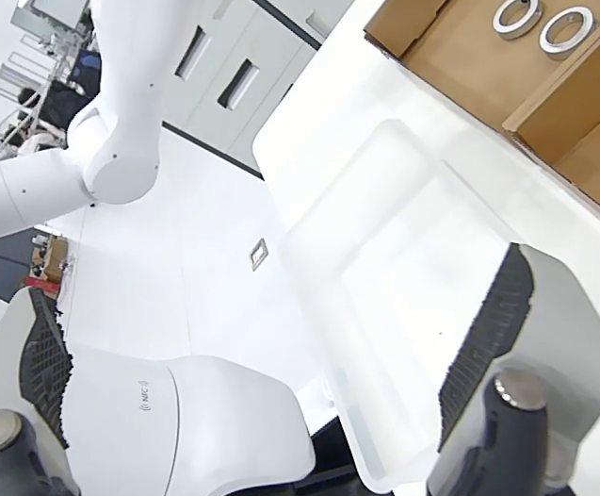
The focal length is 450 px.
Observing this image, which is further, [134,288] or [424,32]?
[134,288]

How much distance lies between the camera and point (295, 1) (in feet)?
3.36

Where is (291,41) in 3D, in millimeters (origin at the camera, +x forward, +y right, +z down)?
(1061, -35, -480)

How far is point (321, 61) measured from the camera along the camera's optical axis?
83.9cm

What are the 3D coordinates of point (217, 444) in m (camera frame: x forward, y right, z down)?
(0.479, -0.097, 0.214)

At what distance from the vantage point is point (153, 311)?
300.7cm

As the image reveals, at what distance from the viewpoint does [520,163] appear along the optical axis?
1.455 ft

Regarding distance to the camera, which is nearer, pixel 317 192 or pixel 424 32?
pixel 424 32

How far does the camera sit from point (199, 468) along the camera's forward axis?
0.46 metres

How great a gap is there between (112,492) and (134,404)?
8.5 cm

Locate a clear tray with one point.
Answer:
[362,235]

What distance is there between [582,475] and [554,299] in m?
0.31

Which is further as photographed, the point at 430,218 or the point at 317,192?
the point at 317,192

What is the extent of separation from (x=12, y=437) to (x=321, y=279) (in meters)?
0.55

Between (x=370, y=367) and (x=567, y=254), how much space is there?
0.23 metres

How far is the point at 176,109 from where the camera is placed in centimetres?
108.5

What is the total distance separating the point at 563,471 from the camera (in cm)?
7.5

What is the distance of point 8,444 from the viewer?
72mm
